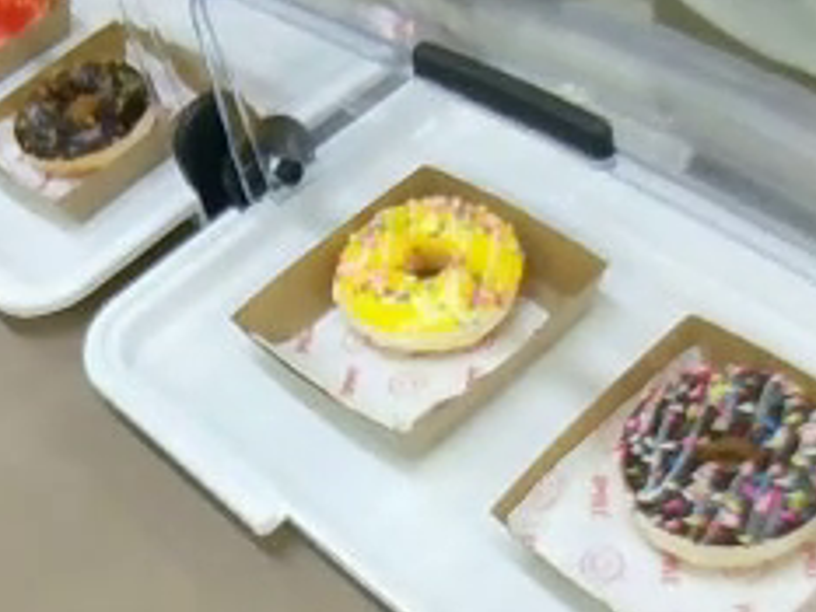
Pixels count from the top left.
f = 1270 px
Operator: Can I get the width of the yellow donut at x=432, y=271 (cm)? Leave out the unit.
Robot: 9.0
